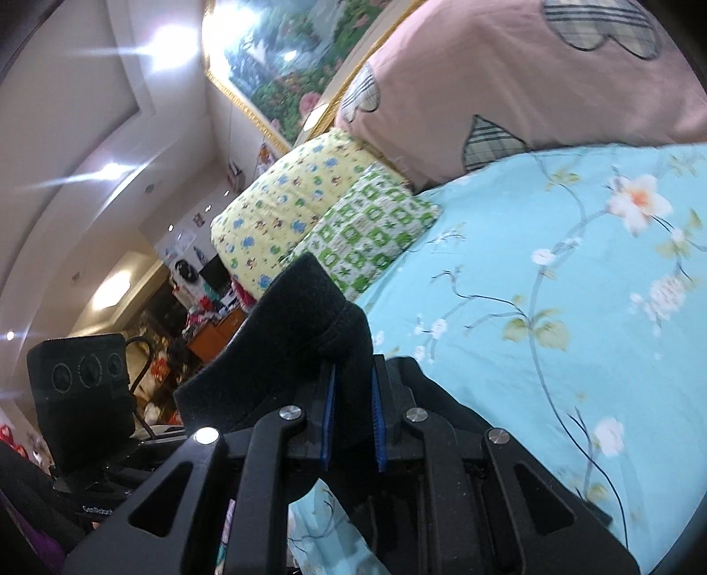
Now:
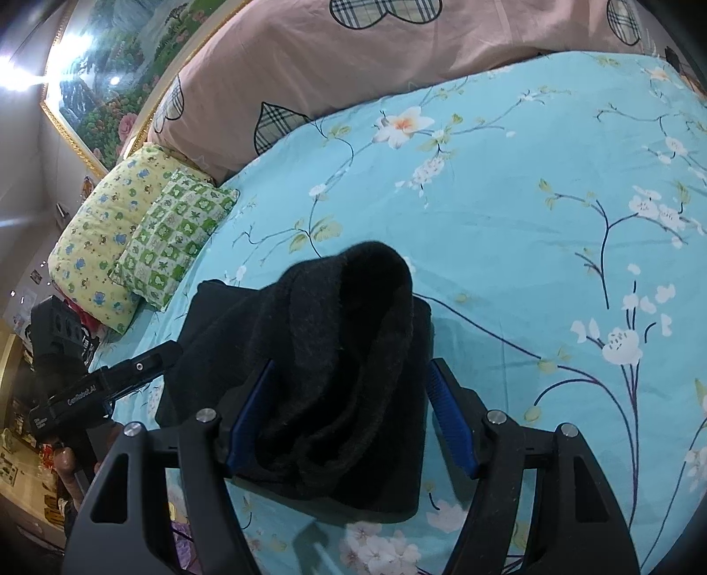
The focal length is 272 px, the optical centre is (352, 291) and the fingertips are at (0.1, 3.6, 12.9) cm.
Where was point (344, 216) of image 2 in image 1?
[574, 319]
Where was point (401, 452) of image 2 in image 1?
out of view
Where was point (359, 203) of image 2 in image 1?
[592, 308]
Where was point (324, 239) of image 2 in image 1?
[547, 346]
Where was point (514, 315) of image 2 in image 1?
out of view
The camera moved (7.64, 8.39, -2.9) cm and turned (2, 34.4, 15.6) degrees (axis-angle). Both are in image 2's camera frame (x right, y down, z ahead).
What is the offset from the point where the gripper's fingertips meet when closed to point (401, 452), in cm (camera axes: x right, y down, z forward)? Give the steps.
Match in image 1: out of view, so can't triangulate
Depth ~ 11.3 cm
Right of the camera ~ 2.4 cm
Down from the camera ~ 7.8 cm
From the fingertips = (right, down, depth) - fingertips = (2.4, 7.8, 11.3) - (0.1, 3.6, 12.9) = (2.3, 4.2, -1.6) cm
Between the fingers? no
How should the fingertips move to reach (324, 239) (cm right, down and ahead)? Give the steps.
Match in image 1: (547, 346)
Lens distortion: significant, but it mostly cancels in the depth
Without the rotation = (547, 346) rotated by (-2, -34.4, -15.6) degrees = (367, 320)
Disparity in y = 320 - 239 = 81 px
Pixels from centre = 320 - 291 = 29 px
Depth = (focal length * move down - pixels from centre * move ahead) / disparity = (272 * 8.39 - 29 * (-2.9)) / 81 = (2282.08 - (-84.1)) / 81 = 2366.18 / 81 = 29.2 cm
Right of the camera = (x - centre x) * depth / focal length = (324 - 352) * 29.2 / 272 = -3.0 cm
Down from the camera = (y - centre y) * depth / focal length = (239 - 291) * 29.2 / 272 = -5.6 cm
From the fingertips = (right, down, depth) - fingertips = (-3.0, -5.6, 29.2) - (0.1, 3.6, 12.9) = (-3.1, -9.2, 16.3) cm
Between the fingers? no
